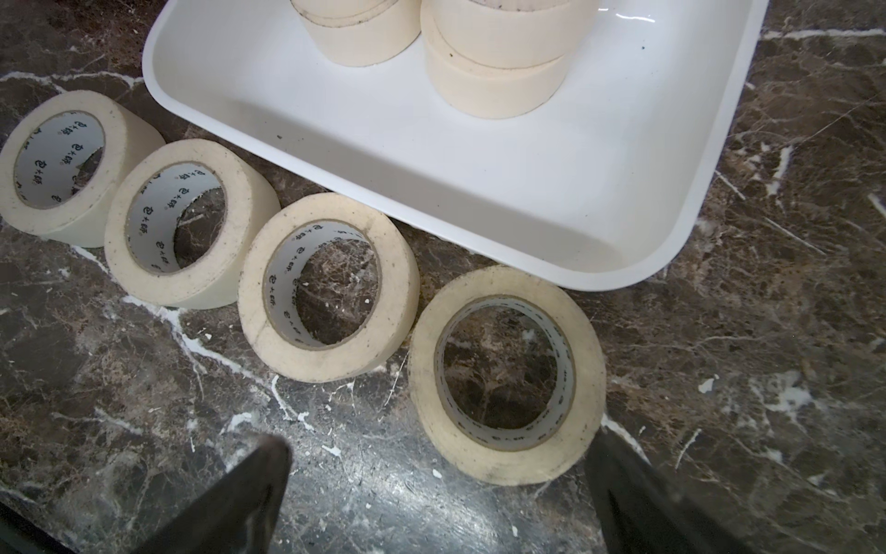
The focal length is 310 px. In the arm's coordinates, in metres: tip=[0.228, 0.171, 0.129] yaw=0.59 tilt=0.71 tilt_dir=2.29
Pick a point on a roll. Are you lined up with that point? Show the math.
Roll: at (505, 456)
Spot straight below the gripper: (461, 400)
Gap right in the picture ≈ 0.026 m
Gap up in the picture ≈ -0.022 m
Picture right, in the arm's axes = (cos(yaw), sin(yaw)) = (cos(0.59), sin(0.59)) = (0.831, 0.556)
Picture up, in the arm's axes = (-sin(yaw), cos(yaw)) = (-0.556, 0.831)
Move = gap right × picture right + gap up × picture up = 0.026 × (0.831, 0.556) + (-0.022) × (-0.556, 0.831) = (0.034, -0.004) m
New position = tip + move = (0.228, 0.171) + (0.034, -0.004) = (0.262, 0.167) m
Distance to move = √(0.034² + (-0.004)²) = 0.034 m
Lined up (within 0.02 m)? 0.034 ≥ 0.02, so no
